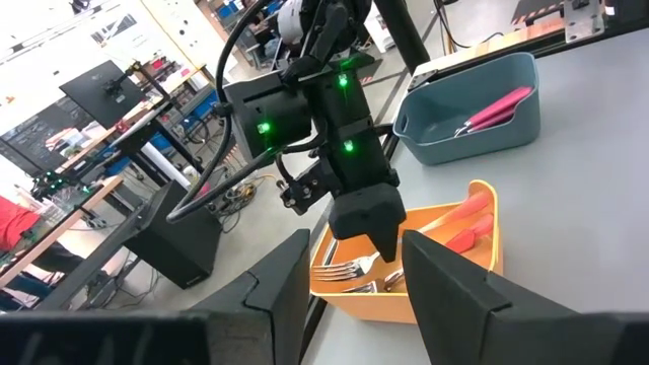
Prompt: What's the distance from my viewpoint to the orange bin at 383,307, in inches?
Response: Roughly 13.0 inches

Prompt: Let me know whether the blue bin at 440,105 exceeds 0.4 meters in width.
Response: No

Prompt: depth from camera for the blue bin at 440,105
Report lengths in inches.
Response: Roughly 23.0 inches

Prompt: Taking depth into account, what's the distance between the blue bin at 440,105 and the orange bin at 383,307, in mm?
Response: Roughly 396 millimeters

